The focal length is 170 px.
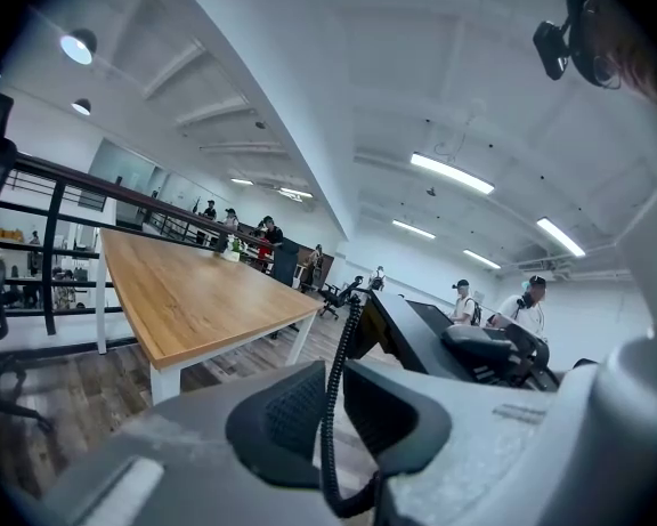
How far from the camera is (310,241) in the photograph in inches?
247.46

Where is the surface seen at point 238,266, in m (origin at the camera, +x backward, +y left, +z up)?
(-1.199, 0.669, -0.021)

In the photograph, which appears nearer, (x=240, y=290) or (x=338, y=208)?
(x=240, y=290)

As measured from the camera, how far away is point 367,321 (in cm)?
19.1

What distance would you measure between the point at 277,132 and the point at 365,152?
251.7cm

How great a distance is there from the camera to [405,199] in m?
4.513

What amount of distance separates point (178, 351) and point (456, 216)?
18.376 feet

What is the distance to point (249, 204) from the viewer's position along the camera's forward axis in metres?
6.181

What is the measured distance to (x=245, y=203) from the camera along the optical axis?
20.333 feet

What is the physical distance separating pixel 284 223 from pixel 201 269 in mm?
5837

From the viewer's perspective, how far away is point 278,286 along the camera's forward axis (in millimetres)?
1121

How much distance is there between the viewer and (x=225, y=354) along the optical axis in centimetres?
122.1

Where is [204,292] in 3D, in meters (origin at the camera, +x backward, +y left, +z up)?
(-0.552, 0.461, -0.106)

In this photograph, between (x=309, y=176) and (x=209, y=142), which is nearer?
(x=309, y=176)

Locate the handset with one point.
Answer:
(483, 344)

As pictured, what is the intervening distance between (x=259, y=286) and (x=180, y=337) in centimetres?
64.0

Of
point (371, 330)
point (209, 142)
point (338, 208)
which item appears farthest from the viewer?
point (209, 142)

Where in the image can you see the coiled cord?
(331, 394)

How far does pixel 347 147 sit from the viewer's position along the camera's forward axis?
3.166m
